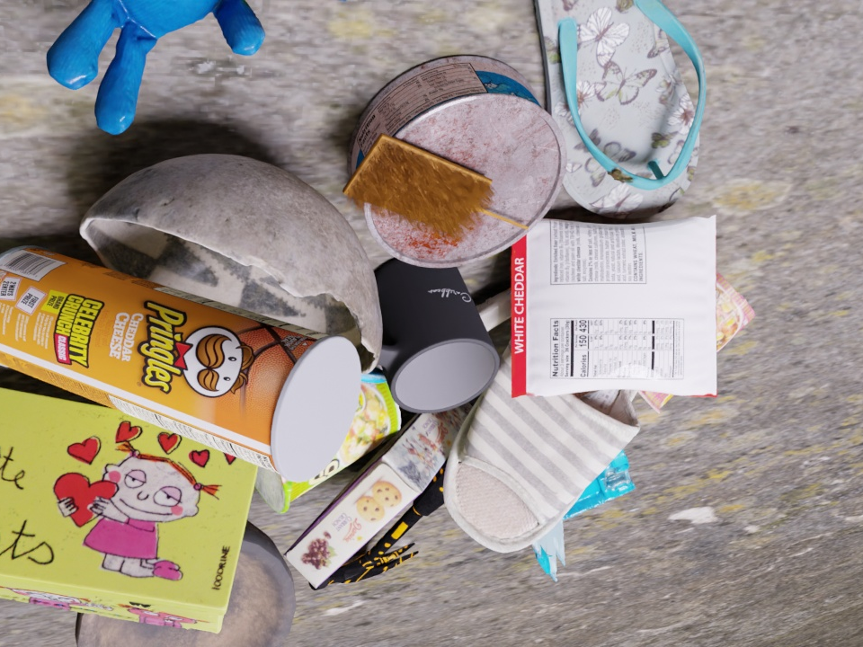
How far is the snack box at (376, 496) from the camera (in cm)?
68.9
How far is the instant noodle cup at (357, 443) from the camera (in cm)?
62.5
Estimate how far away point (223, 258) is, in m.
0.434
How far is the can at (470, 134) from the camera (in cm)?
51.6
